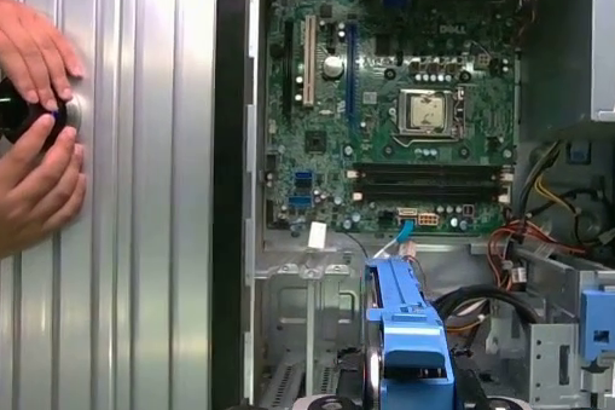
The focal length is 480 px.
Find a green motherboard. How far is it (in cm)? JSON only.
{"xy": [392, 103], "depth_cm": 47.2}
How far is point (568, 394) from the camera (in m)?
0.332
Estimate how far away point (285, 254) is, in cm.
43.5
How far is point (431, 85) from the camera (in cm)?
47.2
